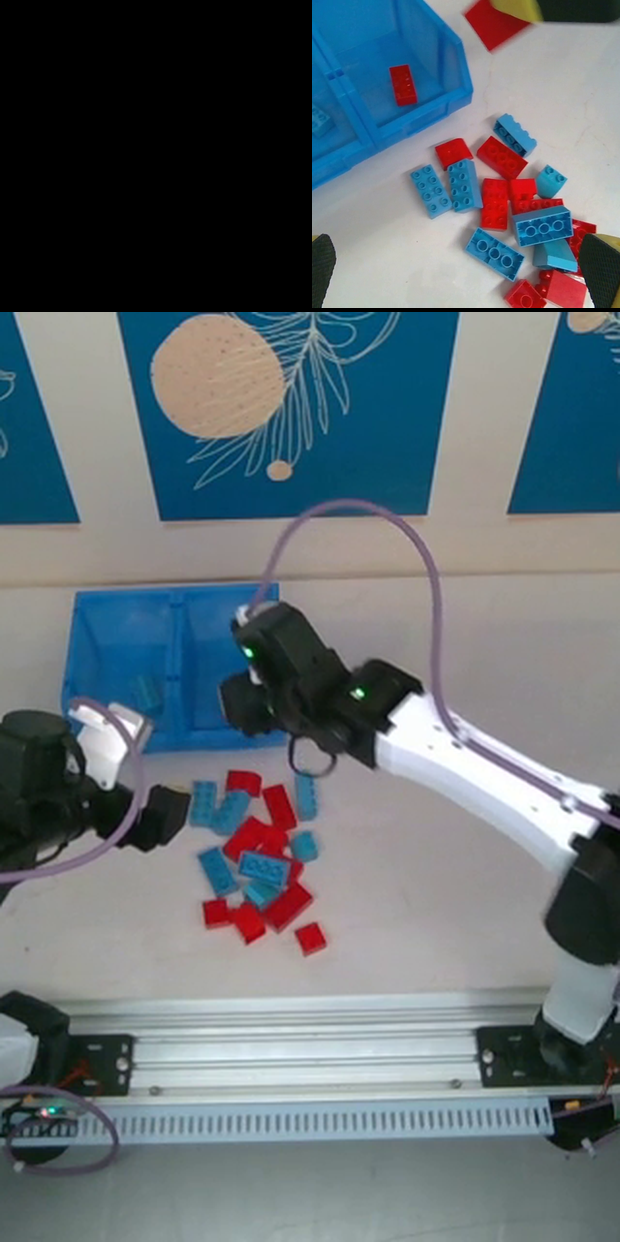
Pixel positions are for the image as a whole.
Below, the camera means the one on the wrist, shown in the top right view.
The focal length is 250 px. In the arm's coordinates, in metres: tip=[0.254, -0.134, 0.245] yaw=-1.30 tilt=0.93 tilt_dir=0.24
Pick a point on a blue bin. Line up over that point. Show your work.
Blue bin: pixel (458, 71)
Where the gripper would land: (448, 272)
Gap right in the picture ≈ 0.013 m
Gap up in the picture ≈ 0.248 m
Picture right, in the arm's axes = (cos(yaw), sin(yaw)) = (cos(-1.30), sin(-1.30)) = (0.267, -0.964)
Picture up, in the arm's axes = (-sin(yaw), cos(yaw)) = (0.964, 0.267)
Move = gap right · picture right + gap up · picture up = 0.013 · (0.267, -0.964) + 0.248 · (0.964, 0.267) = (0.243, 0.054) m
New position = tip + move = (0.254, -0.134) + (0.243, 0.054) = (0.497, -0.080) m
Distance to move = √(0.243² + 0.054²) = 0.249 m
Lined up before the move (within 0.02 m)? 0.249 ≥ 0.02, so no
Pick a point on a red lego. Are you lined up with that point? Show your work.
Red lego: pixel (493, 26)
Where the gripper would land: (448, 272)
Gap right in the picture ≈ 0.025 m
Gap up in the picture ≈ 0.127 m
Picture right, in the arm's axes = (cos(yaw), sin(yaw)) = (cos(-1.30), sin(-1.30)) = (0.267, -0.964)
Picture up, in the arm's axes = (-sin(yaw), cos(yaw)) = (0.964, 0.267)
Move = gap right · picture right + gap up · picture up = 0.025 · (0.267, -0.964) + 0.127 · (0.964, 0.267) = (0.129, 0.010) m
New position = tip + move = (0.254, -0.134) + (0.129, 0.010) = (0.383, -0.124) m
Distance to move = √(0.129² + 0.010²) = 0.129 m
Lined up (within 0.02 m)? 0.129 ≥ 0.02, so no
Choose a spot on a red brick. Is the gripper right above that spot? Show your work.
Red brick: pixel (403, 85)
Where the gripper would land: (448, 272)
Gap right in the picture ≈ -0.068 m
Gap up in the picture ≈ 0.256 m
Picture right, in the arm's axes = (cos(yaw), sin(yaw)) = (cos(-1.30), sin(-1.30)) = (0.267, -0.964)
Picture up, in the arm's axes = (-sin(yaw), cos(yaw)) = (0.964, 0.267)
Move = gap right · picture right + gap up · picture up = -0.068 · (0.267, -0.964) + 0.256 · (0.964, 0.267) = (0.229, 0.134) m
New position = tip + move = (0.254, -0.134) + (0.229, 0.134) = (0.483, 0.000) m
Distance to move = √(0.229² + 0.134²) = 0.265 m
Lined up (within 0.02 m)? 0.265 ≥ 0.02, so no
